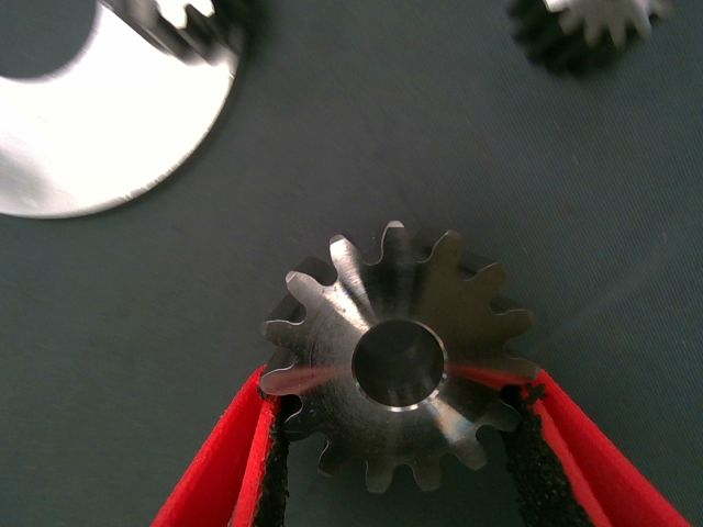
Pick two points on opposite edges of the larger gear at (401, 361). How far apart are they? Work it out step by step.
Actual size: about 4.8 cm
Endpoints: (330, 241), (459, 459)
Size in pixels = sqrt((459 - 330)^2 + (459 - 241)^2) = 253 px
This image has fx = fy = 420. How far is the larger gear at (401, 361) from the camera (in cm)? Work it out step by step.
Depth = focal length * actual size / size in pixels = 420 * 4.8 / 253 = 8.0 cm
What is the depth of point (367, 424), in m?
0.07
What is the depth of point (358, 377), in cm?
7.5
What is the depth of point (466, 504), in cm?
16.2
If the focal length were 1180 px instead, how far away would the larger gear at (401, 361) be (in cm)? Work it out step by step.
Depth = focal length * actual size / size in pixels = 1180 * 4.8 / 253 = 22.4 cm
